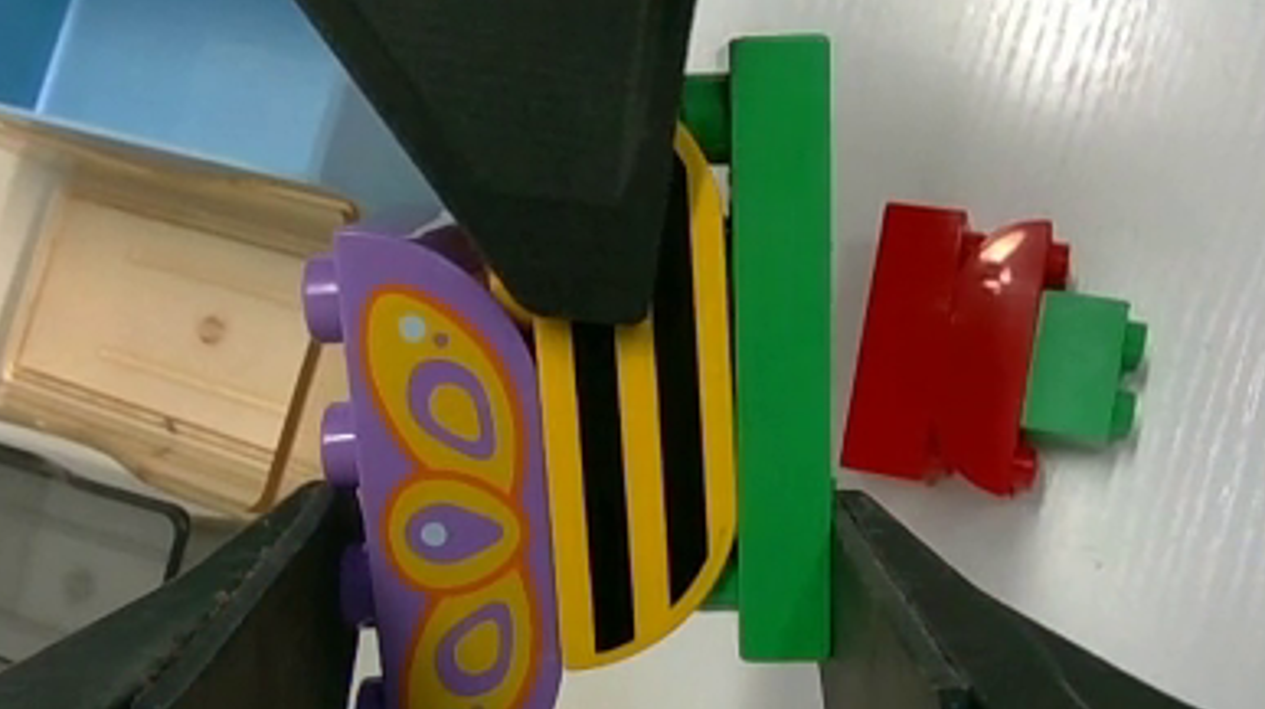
<question>The green lego at pixel (776, 76): how long?
(A) 3.1 centimetres
(B) 6.3 centimetres</question>
<answer>(B) 6.3 centimetres</answer>
<question>Depth of the green lego at pixel (776, 76) from the viewer?
(A) 6.2 centimetres
(B) 12.5 centimetres
(C) 8.8 centimetres</question>
<answer>(B) 12.5 centimetres</answer>
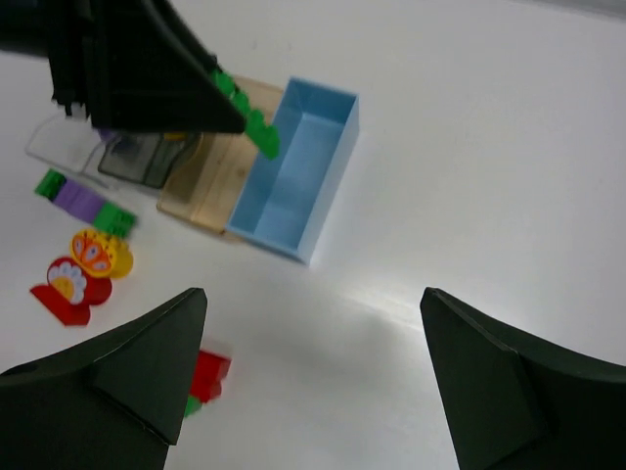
<question>The purple lego at pixel (76, 200): how long?
(A) 14.2 centimetres
(B) 2.5 centimetres
(C) 7.9 centimetres
(D) 4.5 centimetres</question>
<answer>(D) 4.5 centimetres</answer>
<question>Depth of the purple lego at pixel (76, 200) from the viewer?
(A) 124.5 centimetres
(B) 70.4 centimetres
(C) 39.8 centimetres</question>
<answer>(C) 39.8 centimetres</answer>
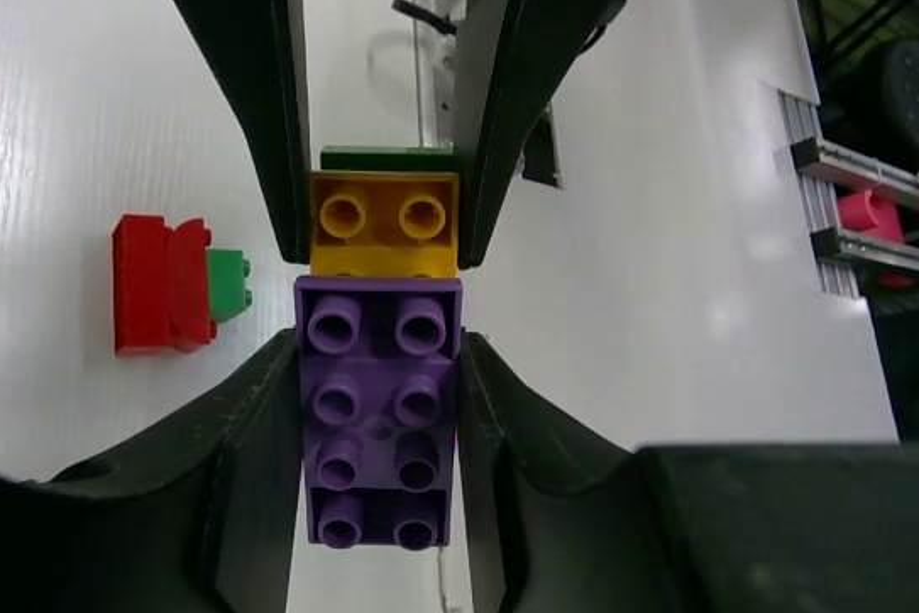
<question>The red lego at pixel (161, 273): how long?
(A) 4.4 centimetres
(B) 6.2 centimetres</question>
<answer>(B) 6.2 centimetres</answer>
<question>Depth of the red lego at pixel (161, 273) from the viewer?
(A) 10.3 centimetres
(B) 18.0 centimetres
(C) 31.5 centimetres
(D) 5.9 centimetres</question>
<answer>(C) 31.5 centimetres</answer>
